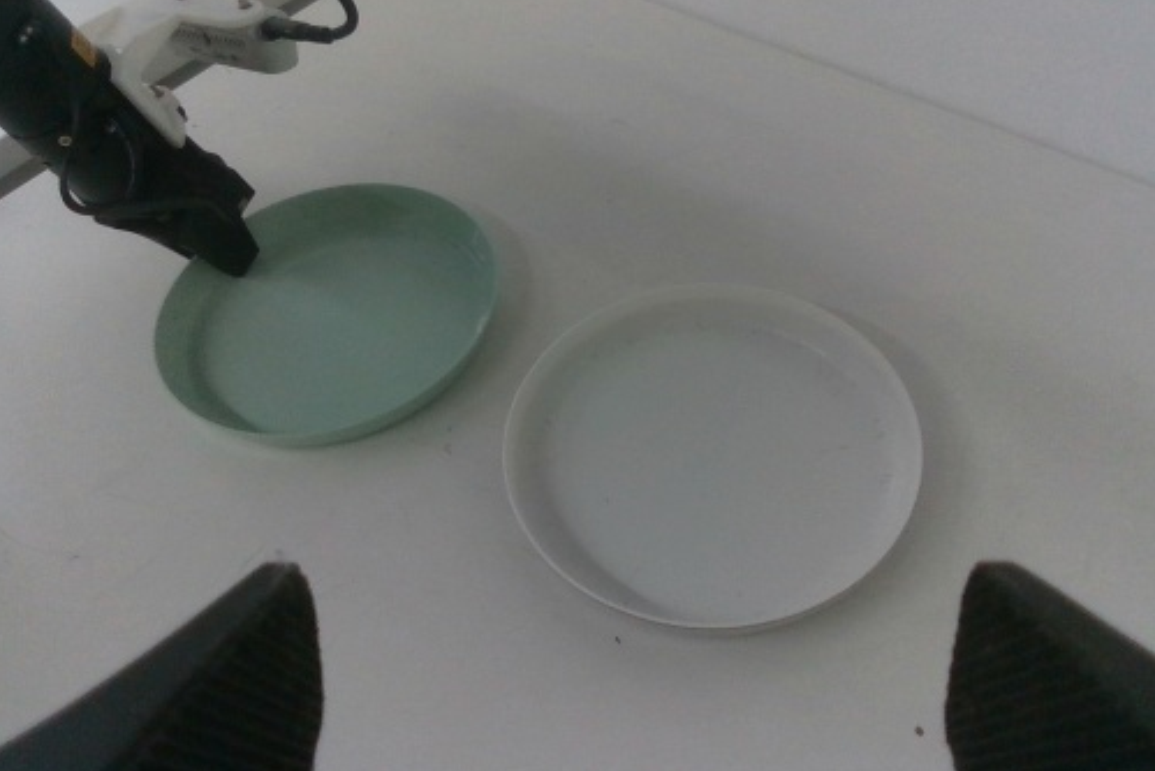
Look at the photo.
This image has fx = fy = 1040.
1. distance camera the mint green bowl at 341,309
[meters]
0.584
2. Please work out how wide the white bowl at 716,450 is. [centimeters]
18.8
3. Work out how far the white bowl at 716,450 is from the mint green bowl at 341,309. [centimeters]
22.9
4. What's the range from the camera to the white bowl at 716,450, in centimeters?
48.9
